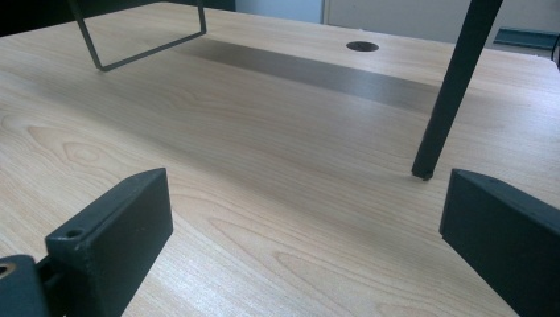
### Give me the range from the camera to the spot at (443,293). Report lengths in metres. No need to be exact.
0.20 m.

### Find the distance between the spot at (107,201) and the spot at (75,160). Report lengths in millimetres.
282 mm.

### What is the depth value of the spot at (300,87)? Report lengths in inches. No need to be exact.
17 in.

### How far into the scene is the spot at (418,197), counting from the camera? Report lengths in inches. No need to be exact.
10 in.

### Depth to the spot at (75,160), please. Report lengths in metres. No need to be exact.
0.30 m.

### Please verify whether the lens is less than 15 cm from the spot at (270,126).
No.

